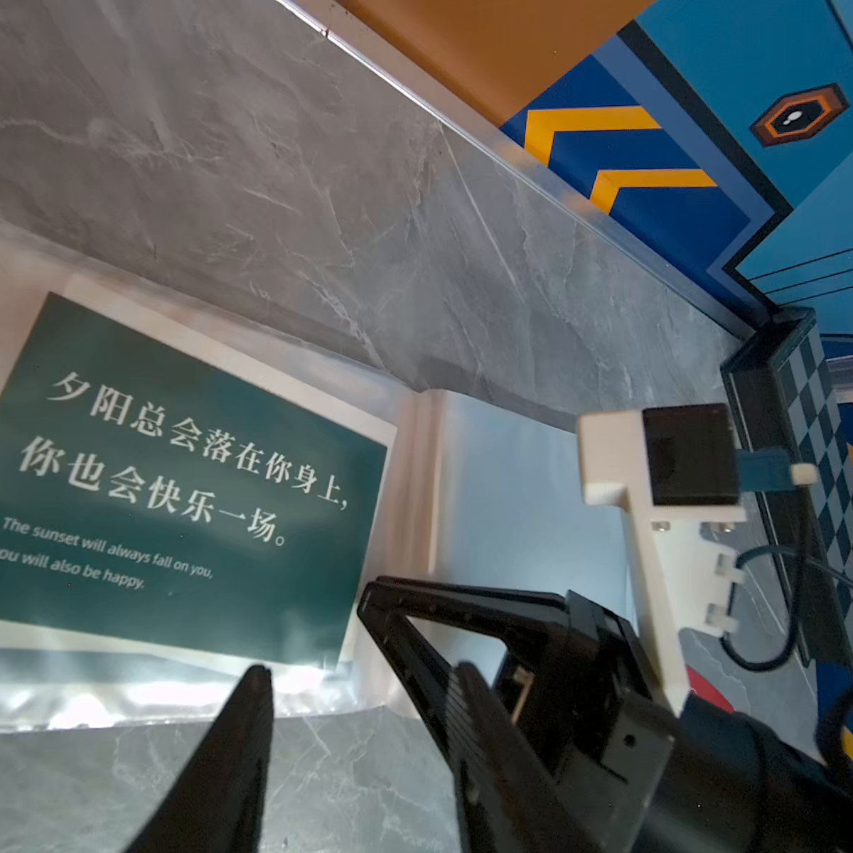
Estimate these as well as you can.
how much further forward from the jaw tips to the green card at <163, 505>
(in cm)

7.4 centimeters in the pointing direction.

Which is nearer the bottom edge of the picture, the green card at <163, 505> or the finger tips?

The finger tips are nearer the bottom of the picture than the green card at <163, 505>.

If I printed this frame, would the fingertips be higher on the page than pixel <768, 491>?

No.

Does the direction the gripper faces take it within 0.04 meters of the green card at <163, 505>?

No

